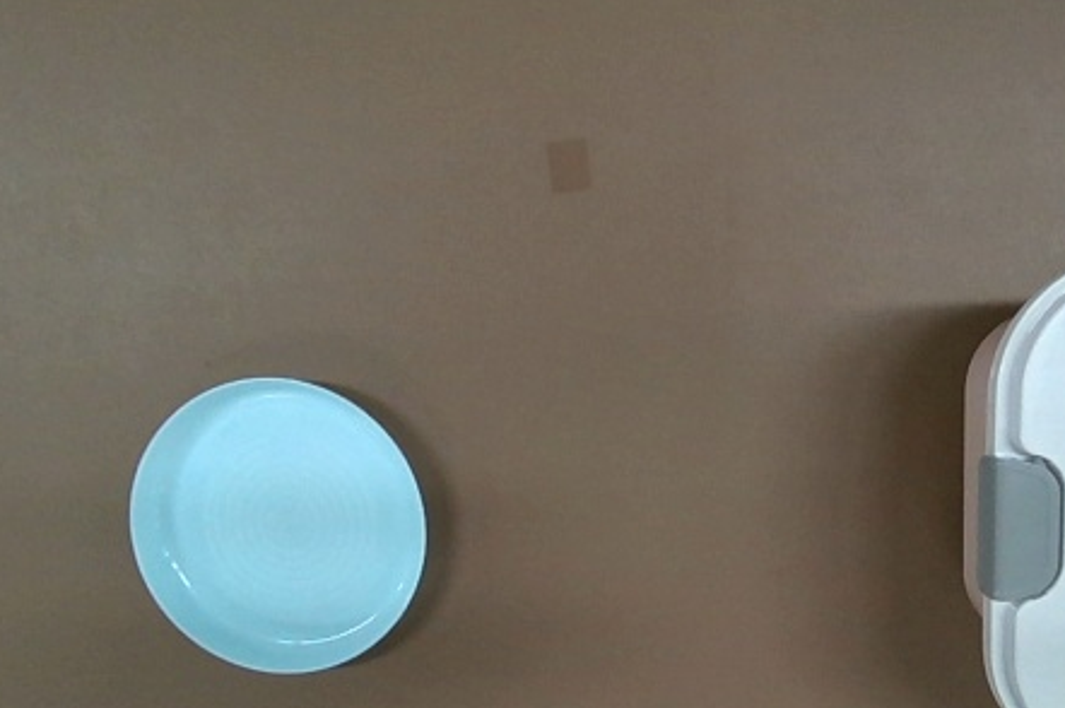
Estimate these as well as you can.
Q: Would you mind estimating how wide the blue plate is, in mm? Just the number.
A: 187
